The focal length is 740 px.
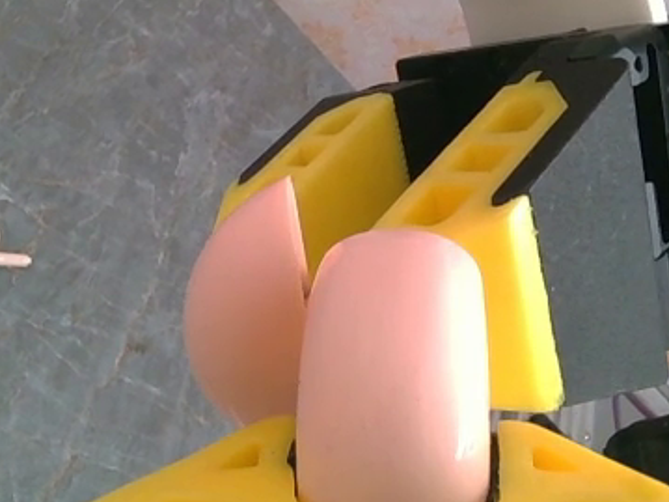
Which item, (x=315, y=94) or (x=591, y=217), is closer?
(x=591, y=217)

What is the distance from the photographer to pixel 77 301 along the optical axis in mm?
380

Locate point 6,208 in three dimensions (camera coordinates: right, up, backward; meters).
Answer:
(-0.164, 0.022, -0.378)

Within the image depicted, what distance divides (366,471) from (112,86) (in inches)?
17.23

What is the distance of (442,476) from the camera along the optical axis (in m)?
0.07

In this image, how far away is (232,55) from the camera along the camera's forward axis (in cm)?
56.3

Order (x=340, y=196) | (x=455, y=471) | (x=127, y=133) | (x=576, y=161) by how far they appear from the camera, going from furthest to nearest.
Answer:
(x=127, y=133) > (x=340, y=196) > (x=576, y=161) > (x=455, y=471)

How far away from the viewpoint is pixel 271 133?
0.55m

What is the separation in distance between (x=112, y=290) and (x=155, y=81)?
0.17 meters

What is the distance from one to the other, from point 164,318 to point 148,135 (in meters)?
0.12

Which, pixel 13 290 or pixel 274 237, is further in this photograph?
pixel 13 290

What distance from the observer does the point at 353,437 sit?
0.07 meters

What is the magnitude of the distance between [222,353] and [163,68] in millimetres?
423

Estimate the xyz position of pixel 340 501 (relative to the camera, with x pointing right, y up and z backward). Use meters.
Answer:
(0.001, -0.023, -0.070)

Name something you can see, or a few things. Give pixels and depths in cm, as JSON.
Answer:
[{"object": "opened pink charging case", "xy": [388, 377], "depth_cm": 7.1}]

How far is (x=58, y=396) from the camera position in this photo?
352 mm

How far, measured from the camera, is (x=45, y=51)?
0.44m

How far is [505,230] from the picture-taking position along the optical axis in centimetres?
10.0
